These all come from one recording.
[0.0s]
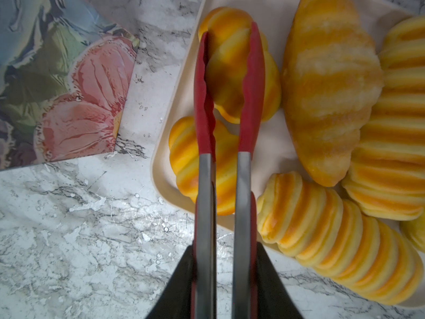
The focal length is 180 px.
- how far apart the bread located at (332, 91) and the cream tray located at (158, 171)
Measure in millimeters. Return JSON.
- {"estimate_mm": 161}
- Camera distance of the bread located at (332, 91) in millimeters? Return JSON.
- {"estimate_mm": 110}
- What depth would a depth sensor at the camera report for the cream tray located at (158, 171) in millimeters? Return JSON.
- {"estimate_mm": 186}
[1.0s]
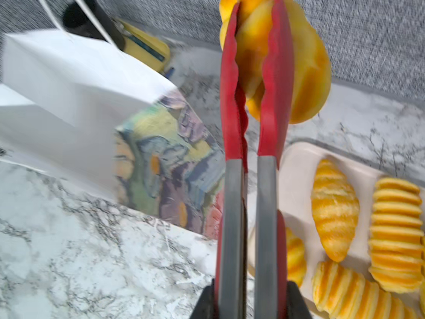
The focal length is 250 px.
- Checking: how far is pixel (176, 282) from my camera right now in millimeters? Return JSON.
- {"estimate_mm": 422}
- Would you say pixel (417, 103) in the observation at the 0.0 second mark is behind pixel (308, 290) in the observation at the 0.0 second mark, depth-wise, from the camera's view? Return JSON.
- {"estimate": false}
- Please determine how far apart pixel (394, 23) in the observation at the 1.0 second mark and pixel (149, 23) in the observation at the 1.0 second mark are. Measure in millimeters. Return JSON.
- {"estimate_mm": 541}
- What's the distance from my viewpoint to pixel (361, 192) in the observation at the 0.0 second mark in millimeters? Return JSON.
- {"estimate_mm": 143}
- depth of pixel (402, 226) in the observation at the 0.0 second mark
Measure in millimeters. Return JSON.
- {"estimate_mm": 164}
